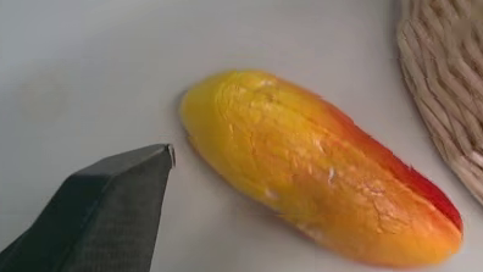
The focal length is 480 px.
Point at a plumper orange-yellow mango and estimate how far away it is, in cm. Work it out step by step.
Position in the image: (272, 138)
Edges: (193, 86), (449, 255)
Span in pixels = sqrt((449 - 193)**2 + (255 - 86)**2) = 307 px
True span ~ 10.7 cm
Distance = focal length * true span / span in pixels = 480 * 10.7 / 307 = 16.7 cm
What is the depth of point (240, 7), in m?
0.222
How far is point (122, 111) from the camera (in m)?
0.180
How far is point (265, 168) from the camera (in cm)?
15.8
